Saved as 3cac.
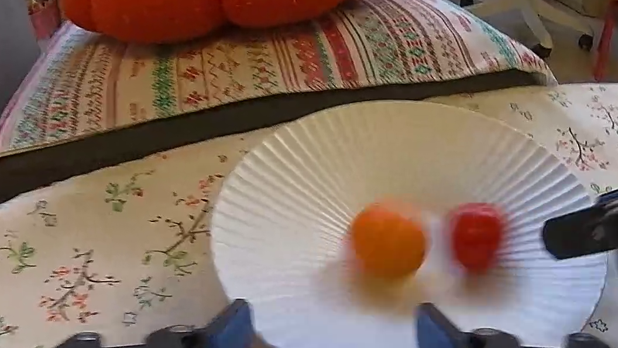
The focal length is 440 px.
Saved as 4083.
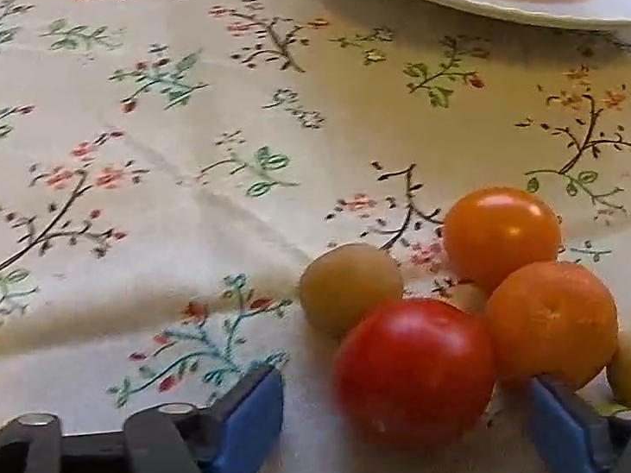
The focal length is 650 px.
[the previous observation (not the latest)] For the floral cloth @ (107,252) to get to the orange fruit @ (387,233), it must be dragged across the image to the right.
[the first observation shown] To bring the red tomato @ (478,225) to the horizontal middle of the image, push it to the left.
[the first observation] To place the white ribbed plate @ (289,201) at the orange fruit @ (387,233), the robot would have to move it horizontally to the right in the image.
